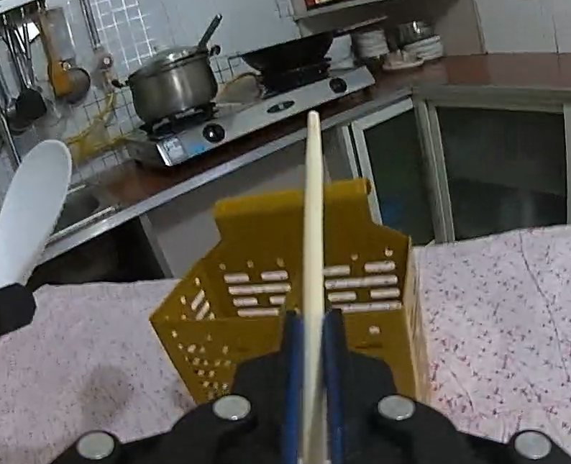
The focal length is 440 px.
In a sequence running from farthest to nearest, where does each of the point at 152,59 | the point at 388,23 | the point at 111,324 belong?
the point at 388,23, the point at 152,59, the point at 111,324

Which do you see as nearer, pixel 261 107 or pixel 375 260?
pixel 375 260

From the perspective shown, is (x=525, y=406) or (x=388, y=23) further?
(x=388, y=23)

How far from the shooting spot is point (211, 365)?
26.2 cm

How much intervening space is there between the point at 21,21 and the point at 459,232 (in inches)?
64.89

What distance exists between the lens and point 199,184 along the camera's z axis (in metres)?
1.002

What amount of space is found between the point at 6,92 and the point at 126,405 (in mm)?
1180

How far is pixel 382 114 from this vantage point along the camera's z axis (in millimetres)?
1288

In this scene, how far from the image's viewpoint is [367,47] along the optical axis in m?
1.744

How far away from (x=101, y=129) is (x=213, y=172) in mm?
609

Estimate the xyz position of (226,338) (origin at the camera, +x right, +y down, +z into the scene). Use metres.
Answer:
(-0.033, 0.060, 0.245)

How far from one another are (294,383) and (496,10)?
1840mm

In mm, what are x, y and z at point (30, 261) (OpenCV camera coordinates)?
(-112, 14, 171)

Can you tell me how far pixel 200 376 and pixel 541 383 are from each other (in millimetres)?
239

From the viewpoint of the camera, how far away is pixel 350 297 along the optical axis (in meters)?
0.297

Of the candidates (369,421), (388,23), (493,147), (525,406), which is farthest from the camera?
(388,23)

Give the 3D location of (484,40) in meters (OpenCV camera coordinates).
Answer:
(0.818, -0.786, 1.575)

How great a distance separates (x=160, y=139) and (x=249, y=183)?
264 mm

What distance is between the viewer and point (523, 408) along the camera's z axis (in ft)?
0.845

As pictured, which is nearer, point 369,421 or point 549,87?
point 369,421

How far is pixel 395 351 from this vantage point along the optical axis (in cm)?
21.7

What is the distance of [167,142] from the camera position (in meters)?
1.025

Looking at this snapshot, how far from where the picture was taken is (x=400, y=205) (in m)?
1.435
